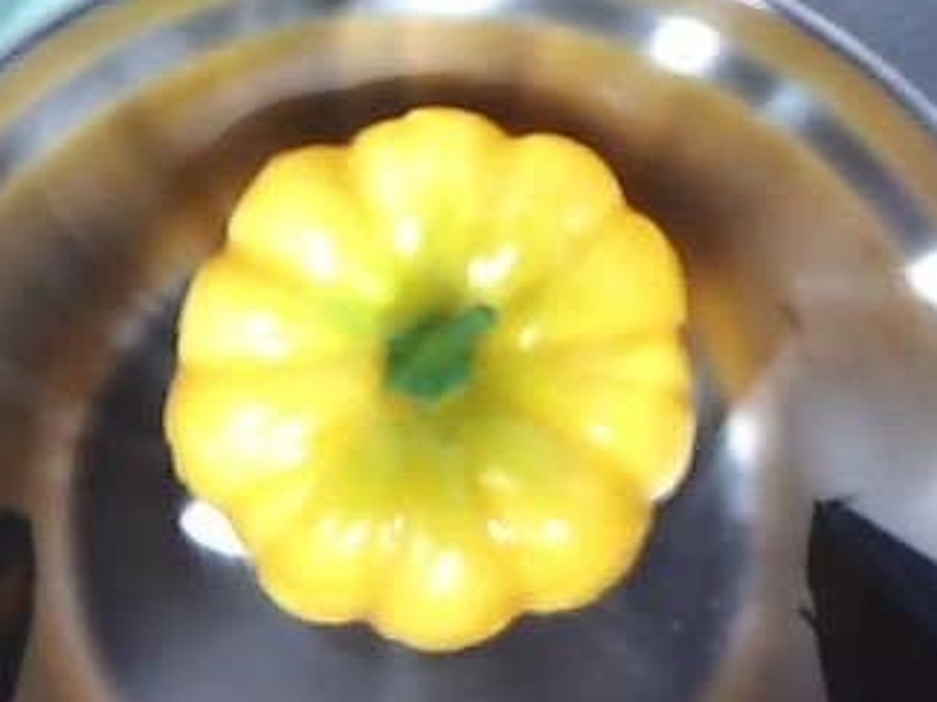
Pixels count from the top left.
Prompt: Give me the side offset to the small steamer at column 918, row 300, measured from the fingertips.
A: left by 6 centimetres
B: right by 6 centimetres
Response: B

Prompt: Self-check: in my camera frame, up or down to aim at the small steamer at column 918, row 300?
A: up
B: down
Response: A

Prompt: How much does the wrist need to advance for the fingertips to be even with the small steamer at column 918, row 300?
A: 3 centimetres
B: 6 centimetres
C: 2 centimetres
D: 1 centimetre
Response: A

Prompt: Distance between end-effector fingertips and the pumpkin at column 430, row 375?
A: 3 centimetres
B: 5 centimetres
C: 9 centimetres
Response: B

